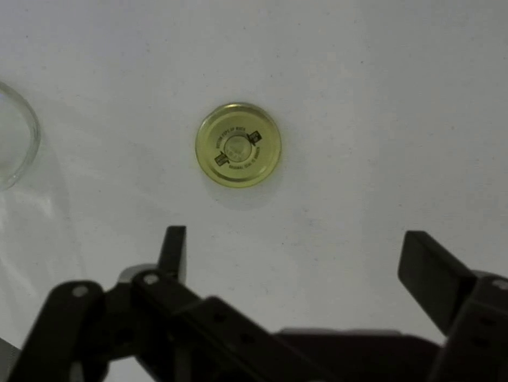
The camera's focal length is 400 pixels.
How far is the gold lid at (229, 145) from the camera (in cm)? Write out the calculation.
Real span ≈ 6.4 cm
Endpoints: (195, 145), (280, 145)
Span in the image = 280 - 195 = 85 px
Distance = focal length · real span / span in the image = 400 · 6.4 / 85 = 30.1 cm
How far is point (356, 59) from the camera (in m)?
0.28
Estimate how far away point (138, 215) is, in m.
0.34
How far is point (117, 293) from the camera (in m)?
0.12
